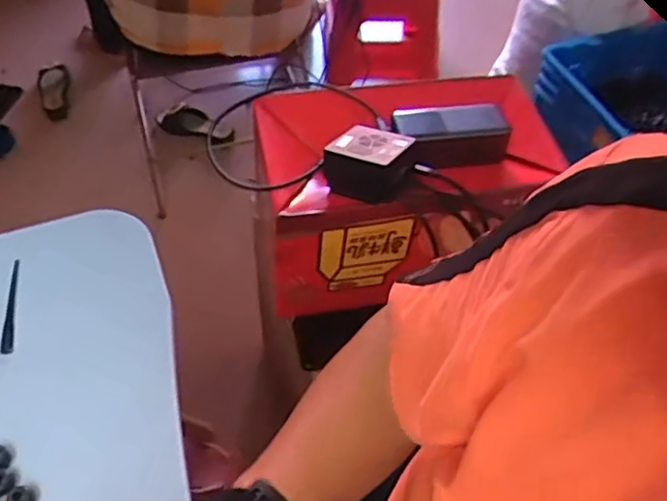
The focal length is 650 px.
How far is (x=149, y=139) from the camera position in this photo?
1.676 metres

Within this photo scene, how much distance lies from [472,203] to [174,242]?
892 millimetres

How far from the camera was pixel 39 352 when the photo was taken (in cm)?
54.7

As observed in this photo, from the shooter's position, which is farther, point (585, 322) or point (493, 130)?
point (493, 130)

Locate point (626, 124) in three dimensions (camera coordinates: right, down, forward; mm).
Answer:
(628, -270, 1383)

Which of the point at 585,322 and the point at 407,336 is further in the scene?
the point at 407,336

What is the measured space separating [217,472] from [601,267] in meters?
1.027

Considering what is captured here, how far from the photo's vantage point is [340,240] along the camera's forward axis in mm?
698

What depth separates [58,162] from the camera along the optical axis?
1.807 metres

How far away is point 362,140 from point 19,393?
39.5 centimetres

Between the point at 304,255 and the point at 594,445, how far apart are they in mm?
489

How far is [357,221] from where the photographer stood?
67.6 cm

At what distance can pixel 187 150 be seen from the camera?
1620 mm

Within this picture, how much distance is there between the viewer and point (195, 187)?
1.473 metres

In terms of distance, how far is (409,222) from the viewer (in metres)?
0.696

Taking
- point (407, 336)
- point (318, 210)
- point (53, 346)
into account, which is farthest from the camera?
point (318, 210)

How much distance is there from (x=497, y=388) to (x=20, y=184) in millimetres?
1780

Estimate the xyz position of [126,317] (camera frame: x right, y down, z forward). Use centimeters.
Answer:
(-18.4, 6.0, 57.3)

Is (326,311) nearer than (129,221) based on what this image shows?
No

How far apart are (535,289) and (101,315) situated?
427 millimetres

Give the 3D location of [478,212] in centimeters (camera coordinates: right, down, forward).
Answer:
(15.5, -4.1, 68.7)

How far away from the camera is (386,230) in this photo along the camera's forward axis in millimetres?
699

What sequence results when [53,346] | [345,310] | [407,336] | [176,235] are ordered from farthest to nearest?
1. [176,235]
2. [345,310]
3. [53,346]
4. [407,336]
